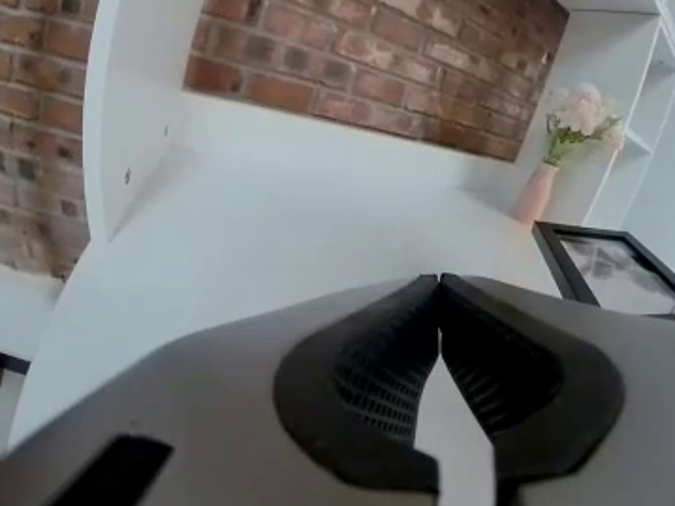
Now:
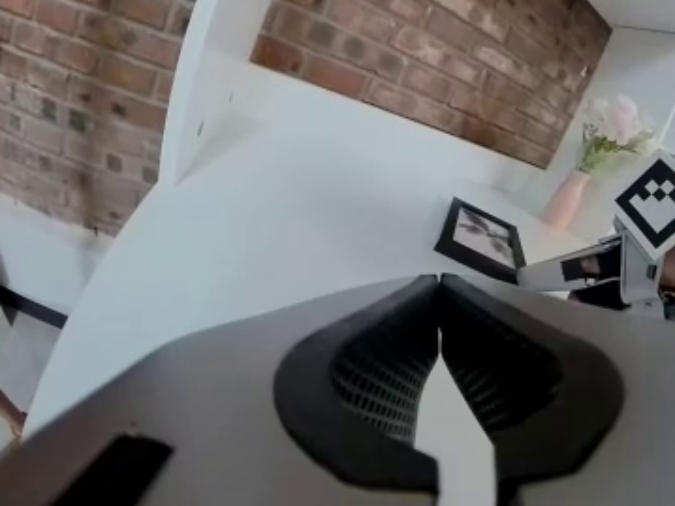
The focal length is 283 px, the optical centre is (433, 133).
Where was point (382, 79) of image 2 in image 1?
[330, 89]
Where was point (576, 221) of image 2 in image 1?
[548, 214]
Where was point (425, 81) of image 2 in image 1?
[377, 86]
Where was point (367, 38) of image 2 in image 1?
[309, 47]
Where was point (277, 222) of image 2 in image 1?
[216, 269]
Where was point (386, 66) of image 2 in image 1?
[333, 75]
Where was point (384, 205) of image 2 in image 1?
[337, 230]
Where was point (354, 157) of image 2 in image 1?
[305, 177]
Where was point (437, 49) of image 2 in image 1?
[385, 52]
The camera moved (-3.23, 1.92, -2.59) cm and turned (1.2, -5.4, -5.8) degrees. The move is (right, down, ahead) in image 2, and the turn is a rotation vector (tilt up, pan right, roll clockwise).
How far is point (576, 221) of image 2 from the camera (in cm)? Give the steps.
In image 1: (548, 214)
Lens distortion: too large to triangulate
Estimated depth ≈ 59.3 cm
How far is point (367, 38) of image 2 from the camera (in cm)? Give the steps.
In image 1: (309, 47)
Lens distortion: too large to triangulate
Estimated depth ≈ 50.7 cm
